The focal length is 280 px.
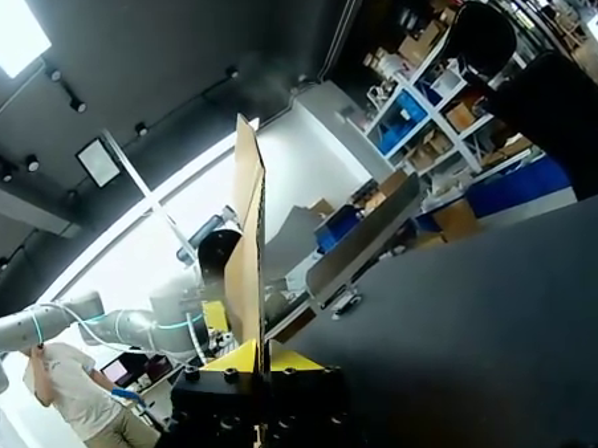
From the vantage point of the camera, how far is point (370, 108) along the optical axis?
3602mm

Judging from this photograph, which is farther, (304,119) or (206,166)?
(304,119)

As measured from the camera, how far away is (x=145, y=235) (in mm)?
3198

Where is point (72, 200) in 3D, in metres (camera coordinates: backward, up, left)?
(-2.875, 0.385, 3.048)

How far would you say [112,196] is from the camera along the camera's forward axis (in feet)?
10.31

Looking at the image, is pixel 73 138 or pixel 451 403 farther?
pixel 73 138

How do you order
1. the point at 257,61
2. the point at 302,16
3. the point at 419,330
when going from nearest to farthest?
the point at 419,330 → the point at 302,16 → the point at 257,61

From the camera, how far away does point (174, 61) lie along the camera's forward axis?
8.308 feet

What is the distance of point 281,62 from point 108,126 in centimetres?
259.0

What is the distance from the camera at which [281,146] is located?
377.3cm

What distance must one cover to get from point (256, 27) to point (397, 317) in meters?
3.67

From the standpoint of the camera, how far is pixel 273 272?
3.05 metres

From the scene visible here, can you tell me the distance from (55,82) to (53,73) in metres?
0.40

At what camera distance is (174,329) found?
433mm

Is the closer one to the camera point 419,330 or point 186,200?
point 419,330

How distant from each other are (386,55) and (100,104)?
3.00m

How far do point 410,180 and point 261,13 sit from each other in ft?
8.59

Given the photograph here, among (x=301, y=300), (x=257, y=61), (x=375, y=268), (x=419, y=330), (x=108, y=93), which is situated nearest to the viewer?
(x=419, y=330)

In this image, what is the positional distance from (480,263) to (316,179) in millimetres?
3407

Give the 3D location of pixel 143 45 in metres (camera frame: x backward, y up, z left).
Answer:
(-2.007, 1.795, 1.427)

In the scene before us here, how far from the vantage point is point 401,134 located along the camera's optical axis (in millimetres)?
3067

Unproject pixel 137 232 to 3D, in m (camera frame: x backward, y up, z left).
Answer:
(-3.184, -0.085, 2.081)

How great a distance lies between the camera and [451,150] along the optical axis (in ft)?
8.26
